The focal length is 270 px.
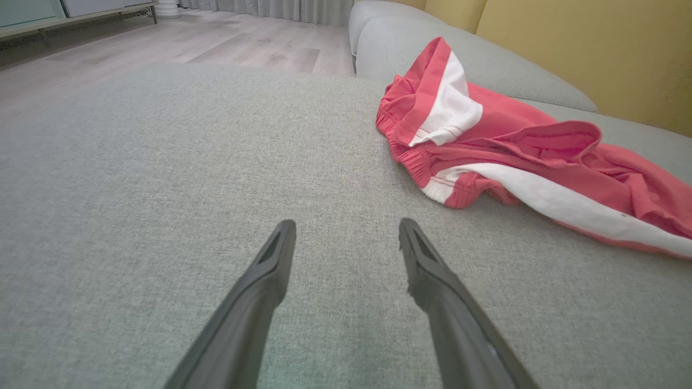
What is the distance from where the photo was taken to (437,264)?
8.2cm

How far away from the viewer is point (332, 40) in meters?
2.439

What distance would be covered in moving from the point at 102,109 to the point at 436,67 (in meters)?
0.310

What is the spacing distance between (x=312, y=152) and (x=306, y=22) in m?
3.579

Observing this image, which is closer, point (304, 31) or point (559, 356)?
point (559, 356)

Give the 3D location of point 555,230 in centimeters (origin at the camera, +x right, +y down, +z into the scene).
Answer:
(14.3, 1.7, 17.7)

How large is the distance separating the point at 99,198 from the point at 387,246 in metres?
0.180

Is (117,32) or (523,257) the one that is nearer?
(523,257)

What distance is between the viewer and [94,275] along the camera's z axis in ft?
0.418

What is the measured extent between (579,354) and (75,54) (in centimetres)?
231.8

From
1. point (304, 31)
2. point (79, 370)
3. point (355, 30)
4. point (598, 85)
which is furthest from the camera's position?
point (304, 31)

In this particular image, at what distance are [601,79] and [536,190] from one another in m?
0.830

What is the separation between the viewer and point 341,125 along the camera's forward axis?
0.807 feet

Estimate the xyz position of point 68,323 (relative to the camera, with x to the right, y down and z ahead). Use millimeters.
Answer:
(-126, 53, 113)

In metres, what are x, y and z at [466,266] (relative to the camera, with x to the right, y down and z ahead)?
(0.070, 0.035, 0.153)

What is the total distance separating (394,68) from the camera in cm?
63.8

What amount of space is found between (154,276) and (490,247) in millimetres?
188

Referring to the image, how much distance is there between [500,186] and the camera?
0.170 m

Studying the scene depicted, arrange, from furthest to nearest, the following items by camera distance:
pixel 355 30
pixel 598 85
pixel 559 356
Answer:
pixel 355 30 → pixel 598 85 → pixel 559 356

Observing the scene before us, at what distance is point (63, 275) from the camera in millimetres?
126

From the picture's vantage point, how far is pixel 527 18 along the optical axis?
38.82 inches

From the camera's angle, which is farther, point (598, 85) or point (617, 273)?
point (598, 85)

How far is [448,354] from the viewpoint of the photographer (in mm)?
67
